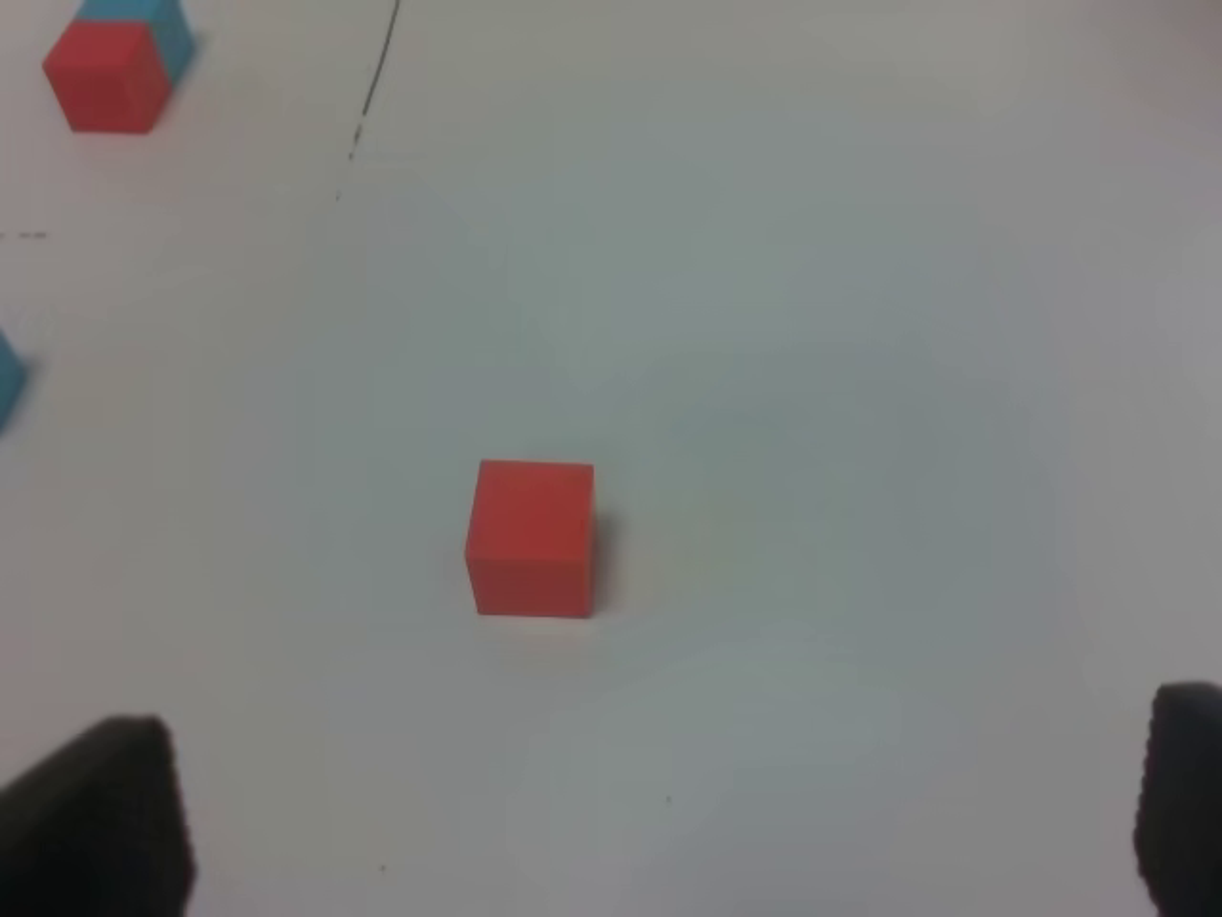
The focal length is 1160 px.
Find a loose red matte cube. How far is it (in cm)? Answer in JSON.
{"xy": [529, 535], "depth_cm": 38.5}
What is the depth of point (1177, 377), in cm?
48.4
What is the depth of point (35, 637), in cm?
40.4
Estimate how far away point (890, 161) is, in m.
0.576
